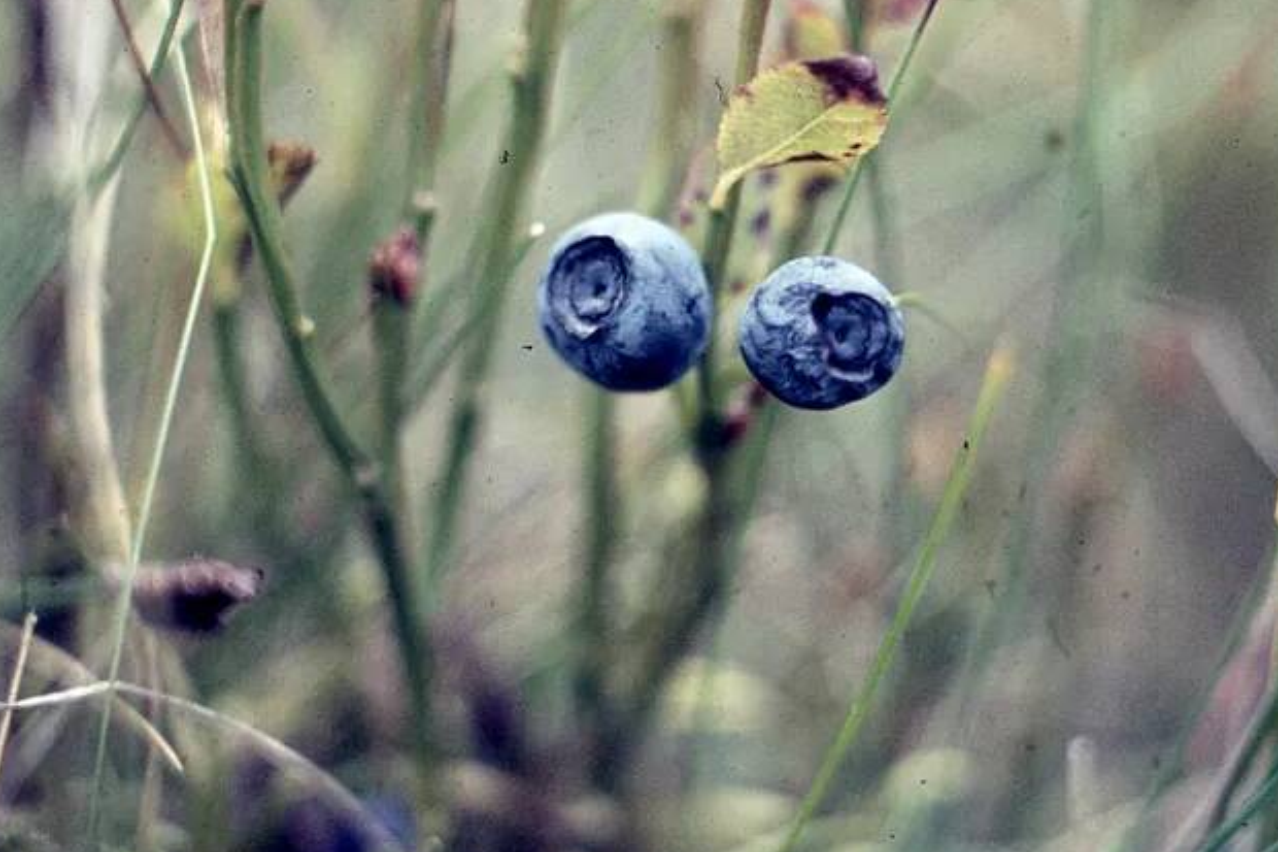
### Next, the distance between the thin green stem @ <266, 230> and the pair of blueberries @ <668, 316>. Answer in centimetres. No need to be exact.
2 centimetres

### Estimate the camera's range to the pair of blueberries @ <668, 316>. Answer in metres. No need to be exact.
0.13 metres

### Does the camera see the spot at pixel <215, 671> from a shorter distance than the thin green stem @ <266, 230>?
no

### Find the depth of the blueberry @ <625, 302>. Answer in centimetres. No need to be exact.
12 centimetres

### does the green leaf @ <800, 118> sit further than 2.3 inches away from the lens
yes

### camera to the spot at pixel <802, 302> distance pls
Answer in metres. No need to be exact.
0.12 metres

